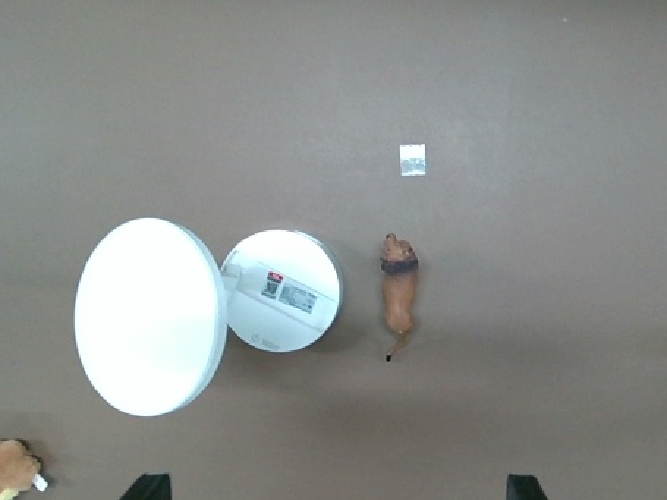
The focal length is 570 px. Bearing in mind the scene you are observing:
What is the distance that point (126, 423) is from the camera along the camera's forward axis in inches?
24.01

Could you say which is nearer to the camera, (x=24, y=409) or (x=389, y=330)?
(x=389, y=330)

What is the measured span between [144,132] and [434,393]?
391 mm

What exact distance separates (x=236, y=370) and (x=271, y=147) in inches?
9.01

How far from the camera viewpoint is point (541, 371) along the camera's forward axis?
21.53 inches

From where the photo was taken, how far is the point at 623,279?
53.0 cm

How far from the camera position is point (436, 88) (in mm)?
543

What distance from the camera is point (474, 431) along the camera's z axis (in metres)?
0.560

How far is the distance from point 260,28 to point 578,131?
1.051ft

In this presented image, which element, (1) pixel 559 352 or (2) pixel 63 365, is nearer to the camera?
(1) pixel 559 352

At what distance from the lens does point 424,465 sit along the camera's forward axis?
56.9cm

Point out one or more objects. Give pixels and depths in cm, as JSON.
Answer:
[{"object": "lion", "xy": [400, 298], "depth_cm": 50.8}]

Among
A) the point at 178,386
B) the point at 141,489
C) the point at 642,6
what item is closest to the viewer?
the point at 141,489

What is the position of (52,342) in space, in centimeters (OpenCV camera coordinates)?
(-29.4, 9.8, 61.4)

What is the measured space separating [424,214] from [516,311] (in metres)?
0.132

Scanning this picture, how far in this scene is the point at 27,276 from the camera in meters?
0.612

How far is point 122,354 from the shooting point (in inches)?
13.71

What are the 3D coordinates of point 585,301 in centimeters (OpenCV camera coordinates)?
(24.7, 5.0, 53.7)
